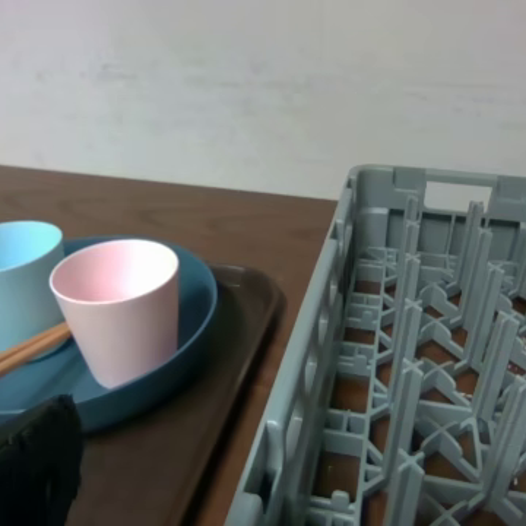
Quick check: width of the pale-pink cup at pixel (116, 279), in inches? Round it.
approx. 3 inches
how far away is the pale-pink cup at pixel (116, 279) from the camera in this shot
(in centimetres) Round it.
approx. 32 centimetres
